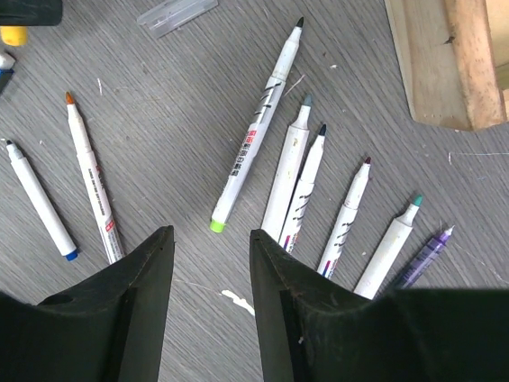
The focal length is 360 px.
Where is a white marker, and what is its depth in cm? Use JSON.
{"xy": [19, 162], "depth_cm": 21.4}
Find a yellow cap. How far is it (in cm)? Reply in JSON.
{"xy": [13, 35], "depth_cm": 16.3}
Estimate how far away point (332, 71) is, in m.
0.205
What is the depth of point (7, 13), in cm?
14.5
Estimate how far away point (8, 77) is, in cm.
20.1
